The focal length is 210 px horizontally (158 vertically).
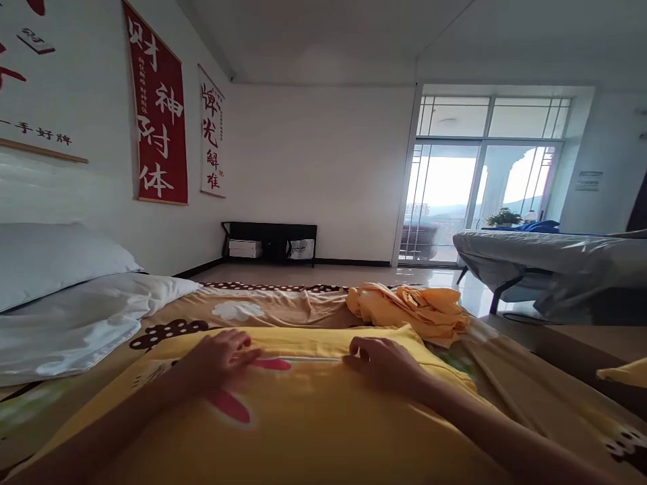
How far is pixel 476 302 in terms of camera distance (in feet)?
23.59

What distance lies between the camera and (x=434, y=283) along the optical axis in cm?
334.6

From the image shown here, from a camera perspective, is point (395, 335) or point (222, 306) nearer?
point (395, 335)

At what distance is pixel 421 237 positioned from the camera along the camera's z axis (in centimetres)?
329.2

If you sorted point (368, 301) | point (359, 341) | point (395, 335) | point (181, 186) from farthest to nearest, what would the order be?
point (181, 186) > point (368, 301) > point (395, 335) > point (359, 341)

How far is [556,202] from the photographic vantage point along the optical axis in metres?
3.31

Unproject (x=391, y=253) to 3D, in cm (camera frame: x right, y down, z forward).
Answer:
(92.0, 20.7, 291.7)

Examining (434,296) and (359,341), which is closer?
(359,341)

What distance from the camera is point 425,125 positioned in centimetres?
268.0

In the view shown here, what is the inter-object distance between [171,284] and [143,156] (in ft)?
4.18

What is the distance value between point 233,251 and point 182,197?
41.80 inches

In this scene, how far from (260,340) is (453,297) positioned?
66.9cm

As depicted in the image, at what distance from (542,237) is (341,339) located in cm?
128.6

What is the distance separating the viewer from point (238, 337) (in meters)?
0.33

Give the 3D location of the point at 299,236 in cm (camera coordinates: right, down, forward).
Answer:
(-31.8, -10.1, 263.1)

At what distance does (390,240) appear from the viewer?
2.82 m

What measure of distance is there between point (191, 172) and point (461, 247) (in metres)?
2.47

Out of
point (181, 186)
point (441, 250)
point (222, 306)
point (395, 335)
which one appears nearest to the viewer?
point (395, 335)

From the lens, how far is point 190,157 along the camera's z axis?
1.82 m

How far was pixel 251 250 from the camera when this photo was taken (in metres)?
2.49

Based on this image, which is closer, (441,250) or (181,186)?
(181,186)

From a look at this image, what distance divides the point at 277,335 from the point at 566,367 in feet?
2.92

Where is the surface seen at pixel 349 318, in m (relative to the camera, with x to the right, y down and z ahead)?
(0.090, 0.368, 0.772)
